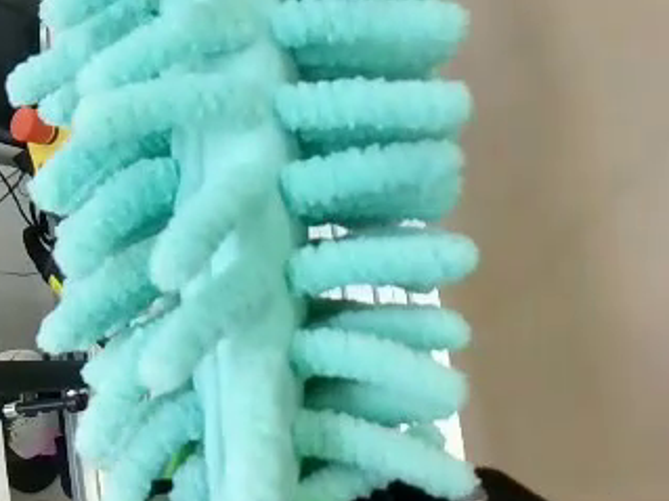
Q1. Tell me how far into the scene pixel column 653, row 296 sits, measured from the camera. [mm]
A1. around 403 mm

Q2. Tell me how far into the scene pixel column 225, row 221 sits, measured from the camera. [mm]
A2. around 97 mm

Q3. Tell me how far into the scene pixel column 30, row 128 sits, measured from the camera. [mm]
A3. around 743 mm

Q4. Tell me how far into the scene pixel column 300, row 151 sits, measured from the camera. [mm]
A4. around 108 mm

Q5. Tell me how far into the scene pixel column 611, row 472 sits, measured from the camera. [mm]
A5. around 405 mm

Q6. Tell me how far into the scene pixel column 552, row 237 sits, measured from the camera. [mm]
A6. around 435 mm

